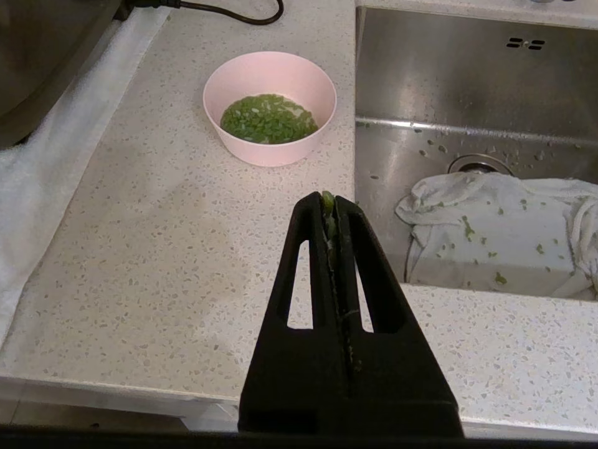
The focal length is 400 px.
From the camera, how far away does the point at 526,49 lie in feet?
1.779

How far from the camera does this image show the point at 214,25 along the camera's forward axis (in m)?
0.463

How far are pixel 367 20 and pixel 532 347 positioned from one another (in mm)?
442

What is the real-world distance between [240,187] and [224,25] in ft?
0.757

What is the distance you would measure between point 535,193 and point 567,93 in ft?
0.499

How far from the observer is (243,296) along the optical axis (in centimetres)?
30.3

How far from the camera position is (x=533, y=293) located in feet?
1.697

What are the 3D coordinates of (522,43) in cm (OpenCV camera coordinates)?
(29.9, -24.1, 53.7)

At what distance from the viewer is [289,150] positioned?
0.332 m

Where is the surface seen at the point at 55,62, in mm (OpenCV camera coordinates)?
(-191, -126, 307)

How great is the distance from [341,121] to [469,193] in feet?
0.901

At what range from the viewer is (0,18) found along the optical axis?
25.8 centimetres

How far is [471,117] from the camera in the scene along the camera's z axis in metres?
0.633

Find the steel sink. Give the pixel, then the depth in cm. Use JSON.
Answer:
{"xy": [512, 80], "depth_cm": 57.9}

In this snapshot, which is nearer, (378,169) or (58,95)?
(58,95)

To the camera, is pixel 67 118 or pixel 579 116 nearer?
pixel 67 118

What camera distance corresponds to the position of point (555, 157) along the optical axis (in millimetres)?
630

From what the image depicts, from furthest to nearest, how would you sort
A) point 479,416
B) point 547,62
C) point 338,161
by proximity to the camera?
point 547,62 → point 338,161 → point 479,416
